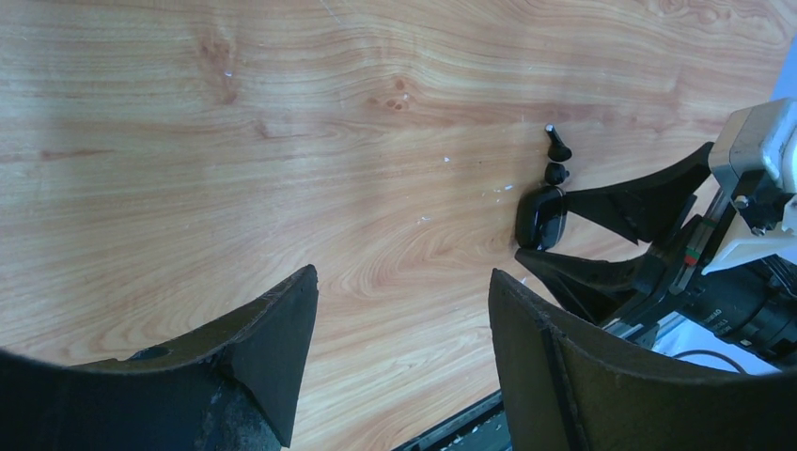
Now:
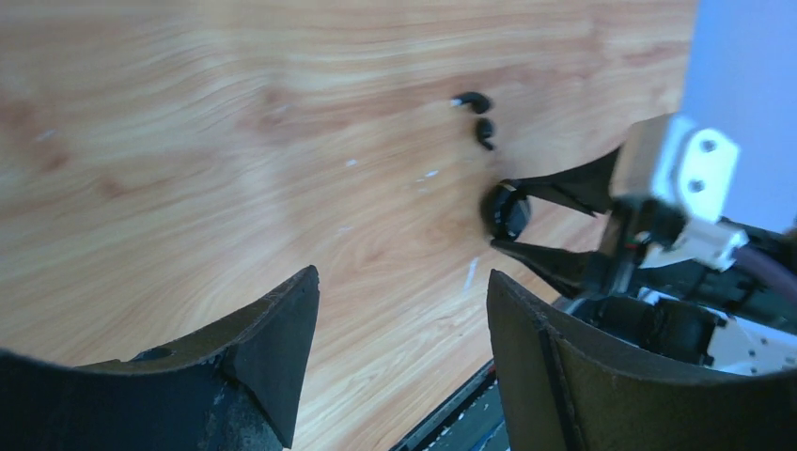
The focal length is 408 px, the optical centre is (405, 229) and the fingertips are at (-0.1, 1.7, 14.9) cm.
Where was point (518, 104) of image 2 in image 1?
[596, 142]
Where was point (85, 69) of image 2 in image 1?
[272, 27]
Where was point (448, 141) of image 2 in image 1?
[530, 161]
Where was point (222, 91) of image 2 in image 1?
[364, 70]
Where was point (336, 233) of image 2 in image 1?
[418, 220]
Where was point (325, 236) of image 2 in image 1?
[409, 220]
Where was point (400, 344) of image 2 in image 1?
[443, 341]
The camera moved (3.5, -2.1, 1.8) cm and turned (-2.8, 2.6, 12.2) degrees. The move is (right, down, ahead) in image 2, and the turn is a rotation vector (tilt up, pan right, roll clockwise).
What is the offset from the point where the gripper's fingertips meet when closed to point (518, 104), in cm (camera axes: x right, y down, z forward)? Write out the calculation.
Same point in image 1: (596, 142)
Lens distortion: small
Corrected for the turn = (596, 142) rotated by (2.8, -2.6, -12.2) degrees = (552, 86)
Parallax in x = 552 − 518 = 34 px
Pixels from centre = 552 − 405 = 147 px
Depth = (focal length × move right − pixels from centre × move ahead) / parallax = (408 × 3.5 − 147 × 1.8) / 34 = (1428 − 264.6) / 34 = 1163.4 / 34 = 34.2 cm
Right of the camera = (x − centre x) × depth / focal length = (518 − 405) × 34.2 / 408 = 9.5 cm
Down from the camera = (y − centre y) × depth / focal length = (104 − 229) × 34.2 / 408 = -10.5 cm
Offset = (right, down, depth) − fingertips = (9.5, -10.5, 34.2) − (-0.1, 1.7, 14.9) = (9.6, -12.2, 19.3) cm
Between the fingers? no
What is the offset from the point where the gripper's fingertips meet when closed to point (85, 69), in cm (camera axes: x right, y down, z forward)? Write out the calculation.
Same point in image 1: (272, 27)
Lens distortion: small
Corrected for the turn = (272, 27) rotated by (2.8, -2.6, -12.2) degrees = (204, 34)
Parallax in x = 204 − 85 = 119 px
Pixels from centre = 204 − 405 = -201 px
Depth = (focal length × move right − pixels from centre × move ahead) / parallax = (408 × 3.5 − (-201) × 1.8) / 119 = (1428 − (-361.8)) / 119 = 1789.8 / 119 = 15.0 cm
Right of the camera ≈ -12.0 cm
Down from the camera ≈ -6.0 cm
Offset = (right, down, depth) − fingertips = (-12.0, -6.0, 15.0) − (-0.1, 1.7, 14.9) = (-11.9, -7.7, 0.1) cm
Between the fingers? no
